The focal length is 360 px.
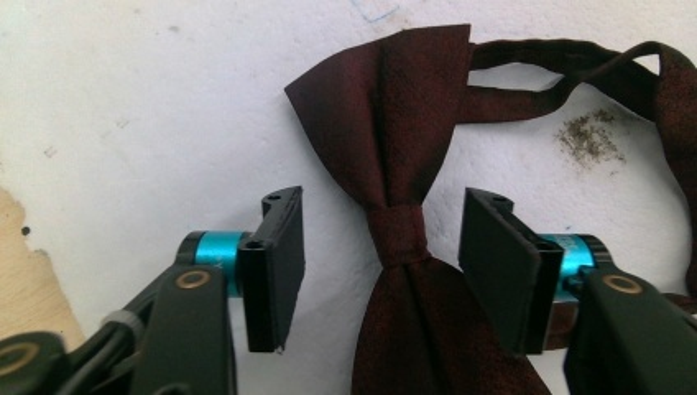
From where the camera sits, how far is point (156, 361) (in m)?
0.048

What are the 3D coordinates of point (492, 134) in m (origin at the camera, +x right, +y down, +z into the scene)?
(0.050, -0.022, 0.125)

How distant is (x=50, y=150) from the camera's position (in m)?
0.125

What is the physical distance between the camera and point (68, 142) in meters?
0.126

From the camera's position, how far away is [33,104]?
12.8 cm

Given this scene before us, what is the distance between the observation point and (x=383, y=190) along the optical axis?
0.095 m

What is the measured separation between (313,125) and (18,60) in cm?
12.0

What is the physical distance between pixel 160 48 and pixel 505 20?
0.129 m

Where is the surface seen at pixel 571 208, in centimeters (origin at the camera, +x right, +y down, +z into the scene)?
(7.5, 0.4, 12.0)

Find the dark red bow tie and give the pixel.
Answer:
[403,229]

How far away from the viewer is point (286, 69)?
130mm

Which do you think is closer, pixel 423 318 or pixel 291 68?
pixel 423 318

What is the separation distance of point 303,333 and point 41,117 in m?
0.121

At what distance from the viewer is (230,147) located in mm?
125

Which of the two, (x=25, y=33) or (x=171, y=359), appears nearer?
(x=171, y=359)

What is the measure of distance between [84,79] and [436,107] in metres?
0.127

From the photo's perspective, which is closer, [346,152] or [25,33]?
[346,152]

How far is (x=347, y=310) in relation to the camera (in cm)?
11.5
